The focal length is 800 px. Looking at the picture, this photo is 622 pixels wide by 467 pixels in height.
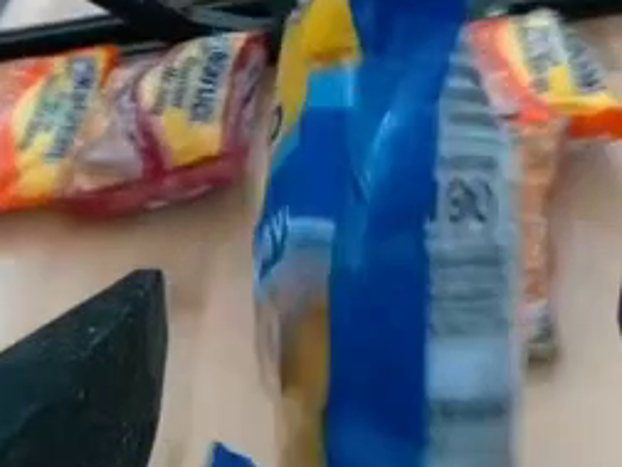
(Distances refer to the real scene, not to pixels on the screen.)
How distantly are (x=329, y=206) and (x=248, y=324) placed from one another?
0.963 ft

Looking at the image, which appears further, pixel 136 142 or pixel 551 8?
pixel 551 8

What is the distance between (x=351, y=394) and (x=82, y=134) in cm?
38.6

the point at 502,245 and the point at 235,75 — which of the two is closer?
the point at 502,245

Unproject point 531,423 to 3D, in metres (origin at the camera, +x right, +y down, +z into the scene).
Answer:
(0.087, 0.074, 0.323)

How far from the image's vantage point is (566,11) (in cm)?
50.0

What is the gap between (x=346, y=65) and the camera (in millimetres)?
100

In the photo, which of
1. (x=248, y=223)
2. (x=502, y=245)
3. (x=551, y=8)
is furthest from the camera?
(x=551, y=8)

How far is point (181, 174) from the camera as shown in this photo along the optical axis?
0.431m

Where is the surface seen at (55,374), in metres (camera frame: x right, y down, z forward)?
(-0.024, 0.013, 0.075)

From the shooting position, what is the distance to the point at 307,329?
0.332ft

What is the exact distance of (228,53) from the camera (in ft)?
1.559

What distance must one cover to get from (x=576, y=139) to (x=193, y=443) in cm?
22.8

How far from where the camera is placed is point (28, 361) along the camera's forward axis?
0.256ft

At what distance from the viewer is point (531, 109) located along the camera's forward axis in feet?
1.267

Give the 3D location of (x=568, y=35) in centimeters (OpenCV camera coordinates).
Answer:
(14.0, -10.7, 43.2)

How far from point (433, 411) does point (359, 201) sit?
26mm

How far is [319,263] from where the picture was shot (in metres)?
0.100

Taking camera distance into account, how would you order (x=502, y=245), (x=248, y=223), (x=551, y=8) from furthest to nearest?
(x=551, y=8), (x=248, y=223), (x=502, y=245)

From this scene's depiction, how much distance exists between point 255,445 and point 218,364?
47 millimetres

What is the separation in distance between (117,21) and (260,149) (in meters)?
0.161

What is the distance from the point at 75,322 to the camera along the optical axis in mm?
88
